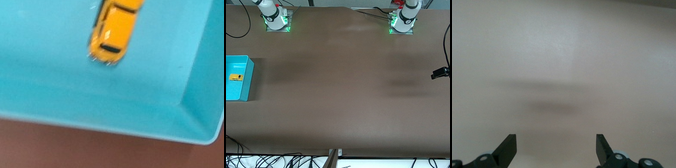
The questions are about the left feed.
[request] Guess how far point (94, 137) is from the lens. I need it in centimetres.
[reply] Estimated at 46.6 cm.
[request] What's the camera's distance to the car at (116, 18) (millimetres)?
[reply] I'd say 392 mm.
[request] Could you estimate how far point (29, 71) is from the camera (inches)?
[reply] It's roughly 16.6 in from the lens.
